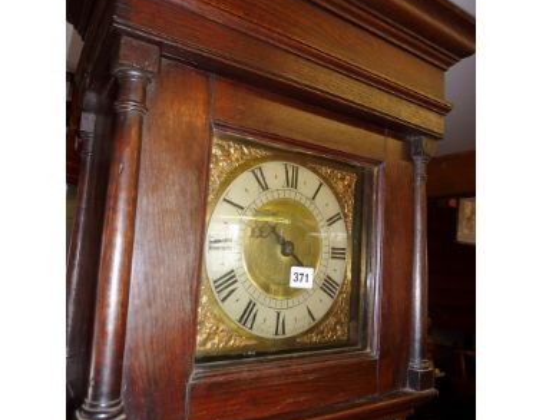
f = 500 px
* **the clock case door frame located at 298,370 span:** 357 mm
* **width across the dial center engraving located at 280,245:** 116 mm
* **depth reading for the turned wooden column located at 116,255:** 476 mm
